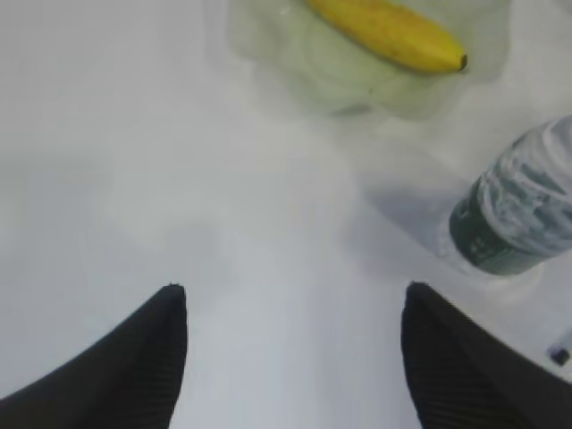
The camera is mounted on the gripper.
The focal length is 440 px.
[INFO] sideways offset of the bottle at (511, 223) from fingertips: 11 cm right
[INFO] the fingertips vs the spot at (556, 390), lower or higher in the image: Higher
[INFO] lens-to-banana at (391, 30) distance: 34 cm
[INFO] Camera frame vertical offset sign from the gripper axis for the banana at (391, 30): Up
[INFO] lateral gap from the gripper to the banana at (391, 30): 8 cm right
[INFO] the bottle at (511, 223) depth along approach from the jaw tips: 10 cm
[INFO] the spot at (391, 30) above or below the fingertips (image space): Above
